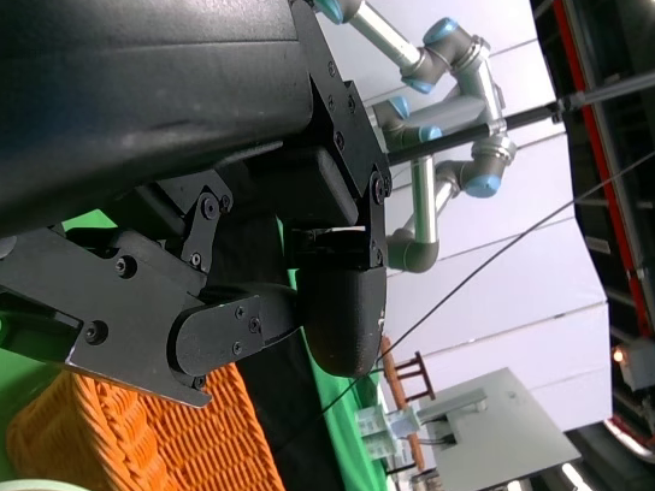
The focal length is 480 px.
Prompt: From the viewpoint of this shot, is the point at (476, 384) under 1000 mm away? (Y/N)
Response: N

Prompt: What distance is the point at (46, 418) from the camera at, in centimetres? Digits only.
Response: 26.0

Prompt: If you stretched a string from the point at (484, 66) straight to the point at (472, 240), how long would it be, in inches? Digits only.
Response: 30.1

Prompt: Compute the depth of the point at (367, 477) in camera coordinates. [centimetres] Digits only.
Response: 90.9

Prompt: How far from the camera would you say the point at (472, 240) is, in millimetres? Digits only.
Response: 2117

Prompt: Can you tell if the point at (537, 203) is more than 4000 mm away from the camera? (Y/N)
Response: N

